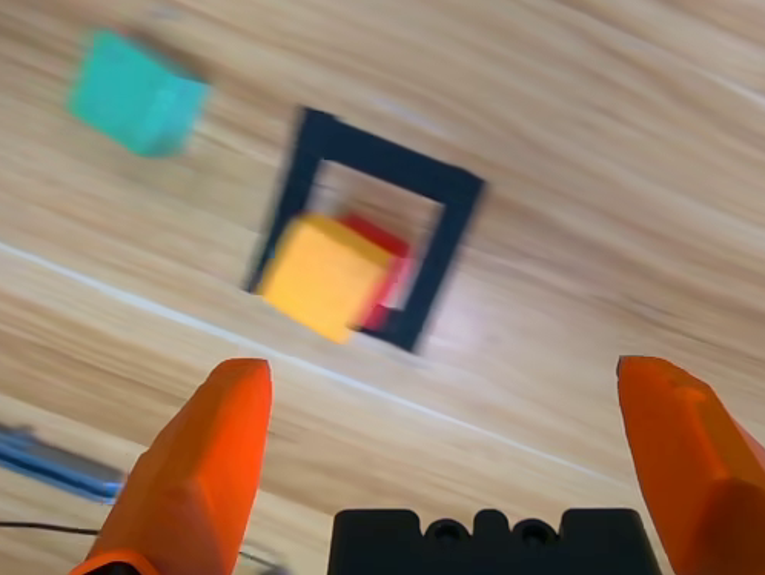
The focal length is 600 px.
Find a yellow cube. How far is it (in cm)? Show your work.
Location: (324, 274)
Edges: (277, 248), (372, 301)
Apparent size = sqrt((372 - 277)^2 + (301 - 248)^2) = 109 px
Physical size: about 4.4 cm
Distance from the camera = focal length * physical size / apparent size = 600 * 4.4 / 109 = 24.2 cm
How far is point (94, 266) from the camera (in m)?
0.332
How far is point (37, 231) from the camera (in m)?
0.327
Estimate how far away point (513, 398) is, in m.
0.346
